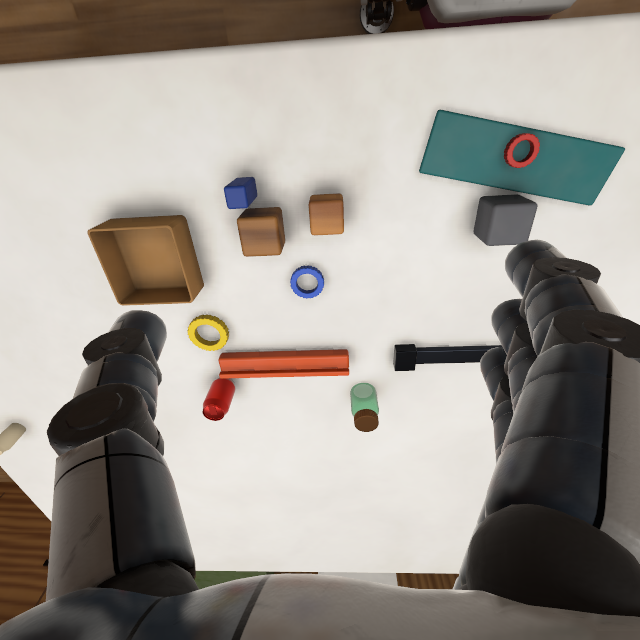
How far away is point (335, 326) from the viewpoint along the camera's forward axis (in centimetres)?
64.2

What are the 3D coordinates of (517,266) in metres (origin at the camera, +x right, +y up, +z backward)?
(0.064, 0.017, -0.109)

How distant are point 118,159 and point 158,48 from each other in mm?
832

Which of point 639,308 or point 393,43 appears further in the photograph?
point 639,308

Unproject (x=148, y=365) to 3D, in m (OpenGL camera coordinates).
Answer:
(-0.057, -0.015, -0.111)

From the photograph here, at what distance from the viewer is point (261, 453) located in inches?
33.73

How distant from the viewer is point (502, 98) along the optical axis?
1.448 feet

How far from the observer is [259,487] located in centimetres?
93.8

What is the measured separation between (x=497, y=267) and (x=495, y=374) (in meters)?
0.51

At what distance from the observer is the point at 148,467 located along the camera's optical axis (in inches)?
2.93

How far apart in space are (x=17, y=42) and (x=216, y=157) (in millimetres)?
1142

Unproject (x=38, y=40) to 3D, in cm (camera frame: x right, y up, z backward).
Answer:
(-86.8, 86.2, -103.4)

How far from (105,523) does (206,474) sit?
973 millimetres

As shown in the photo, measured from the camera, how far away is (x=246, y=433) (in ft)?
2.68

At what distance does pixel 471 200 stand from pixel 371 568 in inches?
49.44

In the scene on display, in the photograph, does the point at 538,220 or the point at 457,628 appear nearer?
the point at 457,628

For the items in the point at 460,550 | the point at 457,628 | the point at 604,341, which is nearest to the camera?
the point at 457,628

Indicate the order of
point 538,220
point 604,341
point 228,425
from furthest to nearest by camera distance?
point 228,425
point 538,220
point 604,341

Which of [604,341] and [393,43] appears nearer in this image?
[604,341]

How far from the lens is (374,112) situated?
45.4 cm

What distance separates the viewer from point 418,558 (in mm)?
1133

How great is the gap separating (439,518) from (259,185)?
1.03m

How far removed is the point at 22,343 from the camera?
689 millimetres
